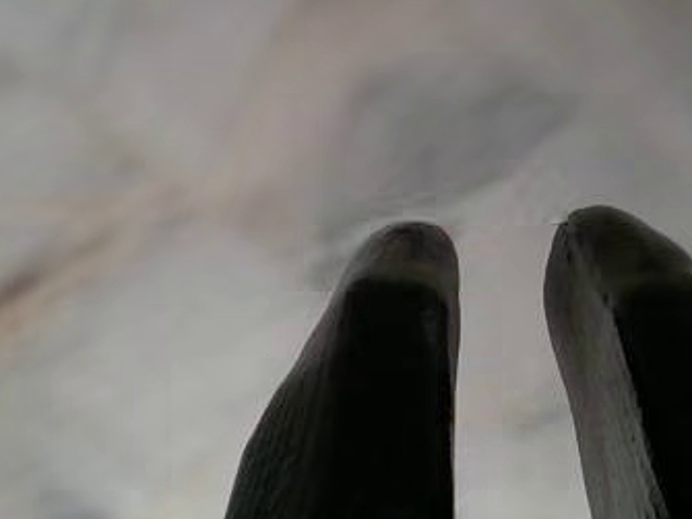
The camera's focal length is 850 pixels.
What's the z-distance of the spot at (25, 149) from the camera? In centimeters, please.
Approximately 86.3 cm

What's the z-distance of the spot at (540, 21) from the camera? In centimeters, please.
Approximately 74.6 cm

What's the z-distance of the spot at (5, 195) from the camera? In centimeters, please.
Approximately 87.2 cm

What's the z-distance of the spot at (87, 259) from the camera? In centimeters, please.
Approximately 84.5 cm

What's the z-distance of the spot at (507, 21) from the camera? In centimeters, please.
Approximately 74.8 cm

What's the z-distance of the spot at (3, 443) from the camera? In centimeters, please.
Approximately 88.6 cm

